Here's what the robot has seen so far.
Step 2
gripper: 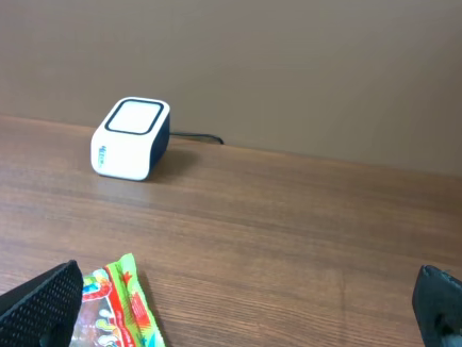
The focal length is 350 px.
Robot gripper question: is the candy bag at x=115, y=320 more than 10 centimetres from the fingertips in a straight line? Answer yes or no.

yes

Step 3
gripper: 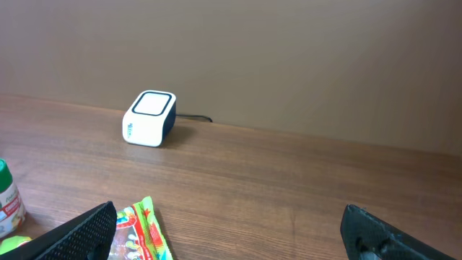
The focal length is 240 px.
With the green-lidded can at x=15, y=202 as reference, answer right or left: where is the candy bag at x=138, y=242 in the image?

right

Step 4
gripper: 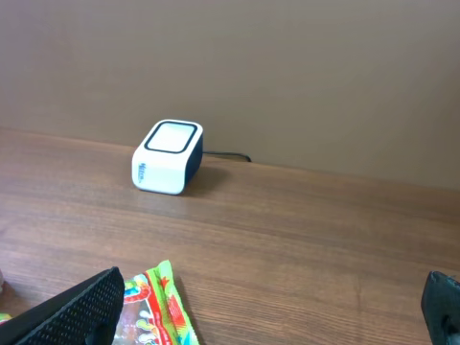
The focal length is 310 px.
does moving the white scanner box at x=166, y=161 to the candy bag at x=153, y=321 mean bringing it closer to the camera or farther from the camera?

closer

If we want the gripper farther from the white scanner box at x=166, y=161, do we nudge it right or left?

right

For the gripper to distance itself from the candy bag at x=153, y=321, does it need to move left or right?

right

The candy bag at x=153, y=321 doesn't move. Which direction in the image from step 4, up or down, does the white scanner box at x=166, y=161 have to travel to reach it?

down

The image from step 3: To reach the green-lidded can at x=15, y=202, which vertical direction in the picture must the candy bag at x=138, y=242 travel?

up

